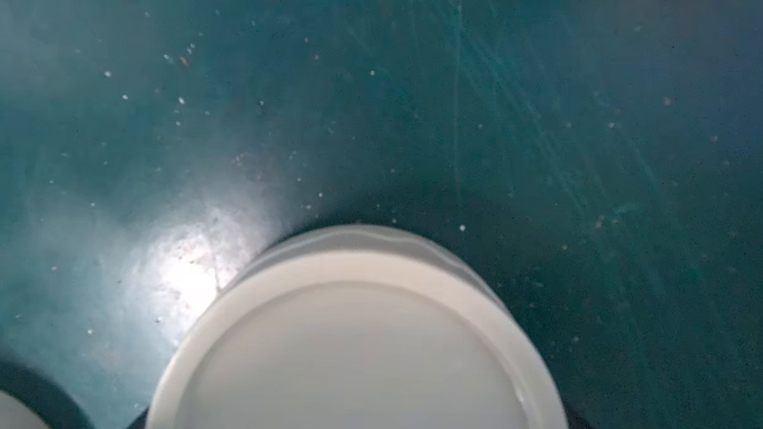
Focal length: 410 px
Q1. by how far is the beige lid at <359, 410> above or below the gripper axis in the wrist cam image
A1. up by 0.9 in

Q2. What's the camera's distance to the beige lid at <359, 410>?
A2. 2.8 in

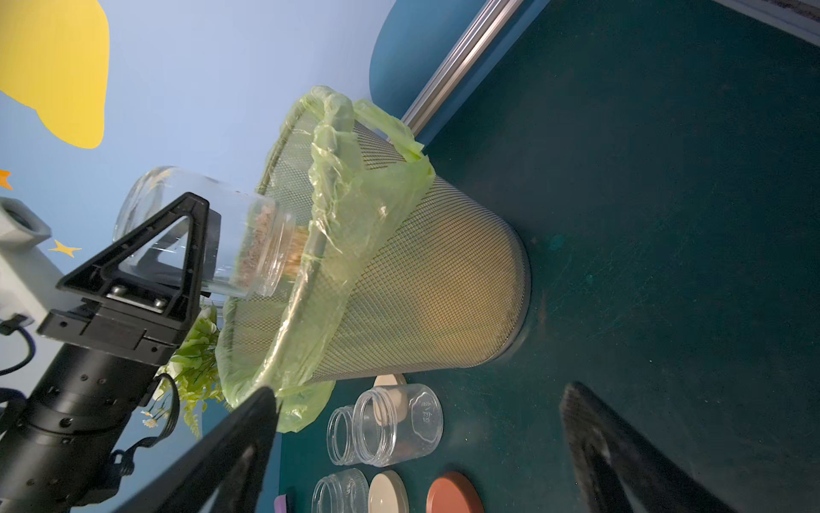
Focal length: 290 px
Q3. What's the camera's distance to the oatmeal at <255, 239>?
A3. 8.9 in

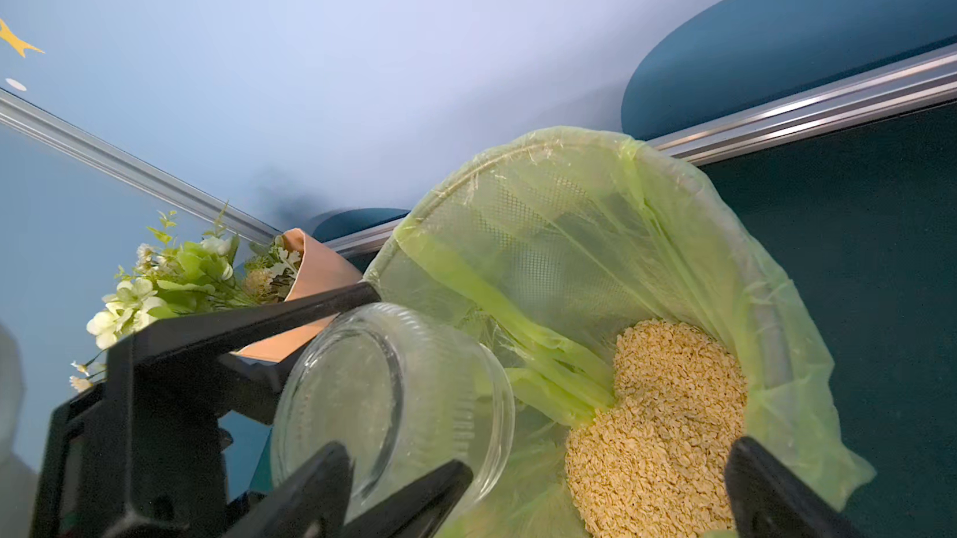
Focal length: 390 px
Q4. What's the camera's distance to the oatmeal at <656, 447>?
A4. 13.8 in

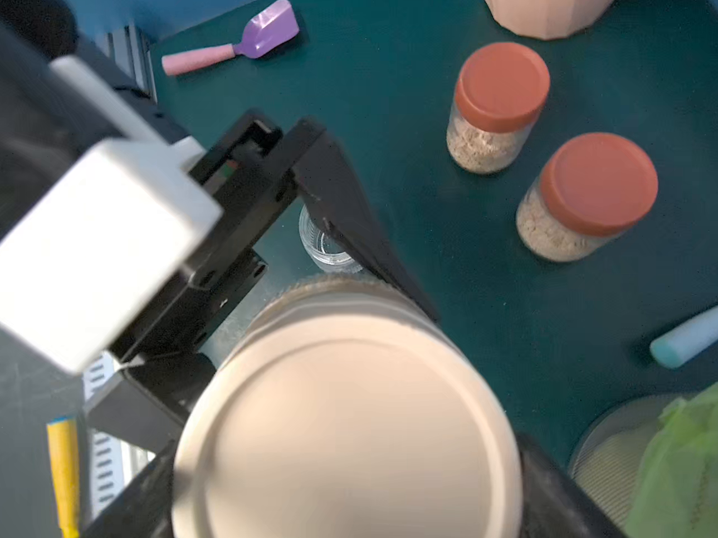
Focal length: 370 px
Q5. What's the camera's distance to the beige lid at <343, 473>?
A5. 3.3 in

